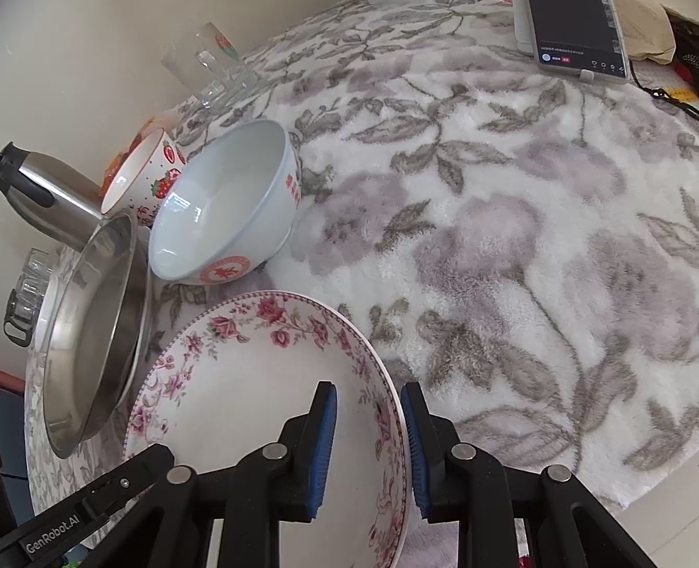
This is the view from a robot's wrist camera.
Q1. the point at (278, 481) further than 3.2 centimetres from cam
Answer yes or no.
A1. yes

Q2. the point at (120, 444) further than 40 centimetres from cam
Answer yes or no.
A2. no

Q3. the point at (98, 304) further than 47 centimetres from cam
Answer yes or no.
A3. no

Q4. the point at (360, 507) further than 19 centimetres from cam
Answer yes or no.
A4. no

Q5. the point at (101, 334) further than 9.8 centimetres from cam
Answer yes or no.
A5. yes

